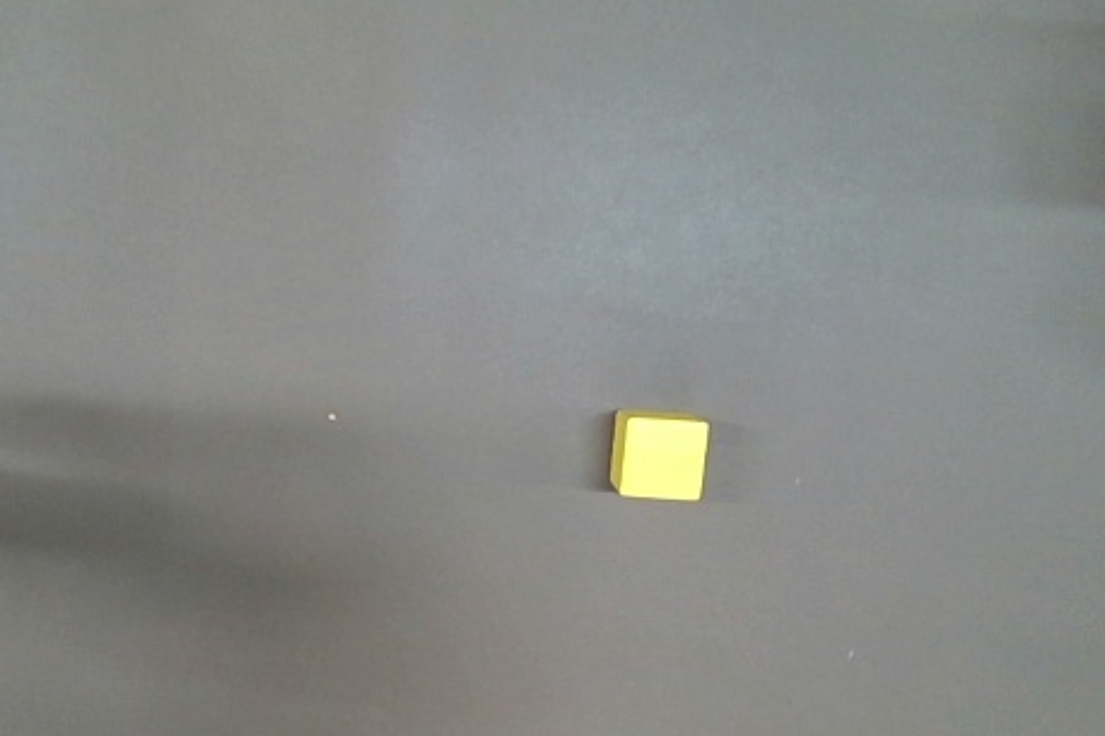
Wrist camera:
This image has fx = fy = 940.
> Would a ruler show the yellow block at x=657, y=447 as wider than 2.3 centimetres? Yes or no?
yes
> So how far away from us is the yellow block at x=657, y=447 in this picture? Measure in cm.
approx. 57.2 centimetres
